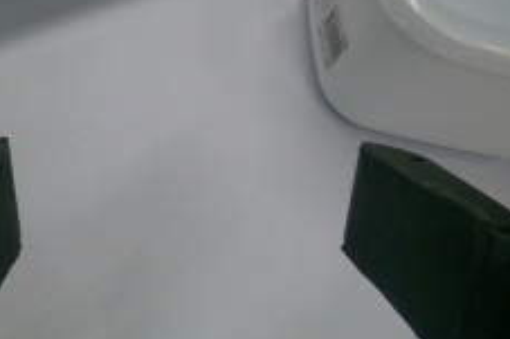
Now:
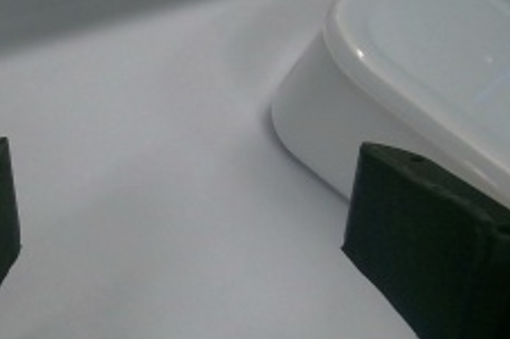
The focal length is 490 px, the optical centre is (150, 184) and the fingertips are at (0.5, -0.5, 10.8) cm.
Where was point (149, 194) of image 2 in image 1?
[163, 181]
